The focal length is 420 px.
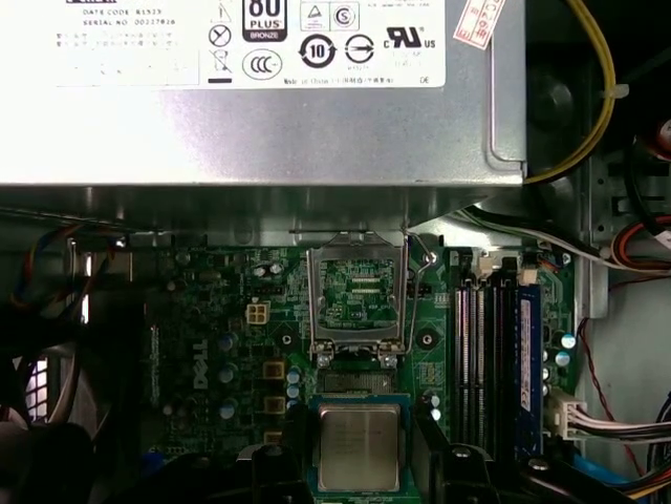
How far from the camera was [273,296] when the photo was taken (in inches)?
8.72

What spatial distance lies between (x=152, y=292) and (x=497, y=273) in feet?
0.585

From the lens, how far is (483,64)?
0.081m

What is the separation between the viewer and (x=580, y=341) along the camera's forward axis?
0.752 feet

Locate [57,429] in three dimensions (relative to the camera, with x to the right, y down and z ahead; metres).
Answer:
(-0.085, 0.053, 0.126)

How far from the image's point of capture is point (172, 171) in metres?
0.082

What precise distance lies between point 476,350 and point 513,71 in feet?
0.549

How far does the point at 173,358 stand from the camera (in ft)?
0.731

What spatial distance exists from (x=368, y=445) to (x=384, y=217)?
82 millimetres

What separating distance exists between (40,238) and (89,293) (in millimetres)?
51

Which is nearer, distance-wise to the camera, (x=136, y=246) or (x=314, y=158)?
(x=314, y=158)

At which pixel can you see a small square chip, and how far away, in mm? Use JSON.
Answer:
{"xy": [359, 449], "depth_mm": 149}

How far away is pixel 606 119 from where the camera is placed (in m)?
0.162

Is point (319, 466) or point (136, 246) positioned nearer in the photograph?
point (319, 466)

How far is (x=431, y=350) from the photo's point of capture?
8.76 inches

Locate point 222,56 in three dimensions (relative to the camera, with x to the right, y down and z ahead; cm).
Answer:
(-2.2, -4.0, 8.1)

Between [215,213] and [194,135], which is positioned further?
[215,213]

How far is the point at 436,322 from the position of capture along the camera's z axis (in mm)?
223
